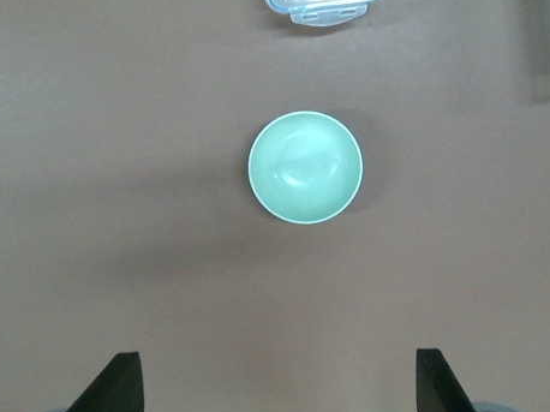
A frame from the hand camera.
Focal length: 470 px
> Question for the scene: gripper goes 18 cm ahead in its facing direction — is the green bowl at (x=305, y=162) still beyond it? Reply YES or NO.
YES
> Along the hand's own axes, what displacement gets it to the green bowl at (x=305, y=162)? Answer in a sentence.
The gripper should go 0.9 cm right, 4.4 cm up and 42.5 cm forward.
